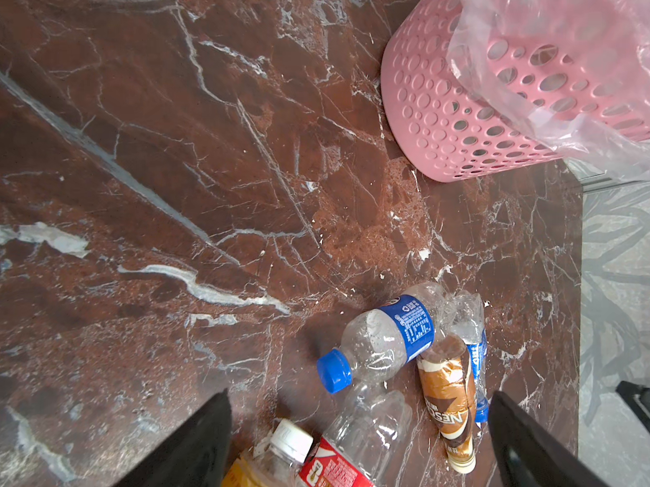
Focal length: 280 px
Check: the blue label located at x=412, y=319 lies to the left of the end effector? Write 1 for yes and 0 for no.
0
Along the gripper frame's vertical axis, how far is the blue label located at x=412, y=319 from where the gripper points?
8.9 cm down
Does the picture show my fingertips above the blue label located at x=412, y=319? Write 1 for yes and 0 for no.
0
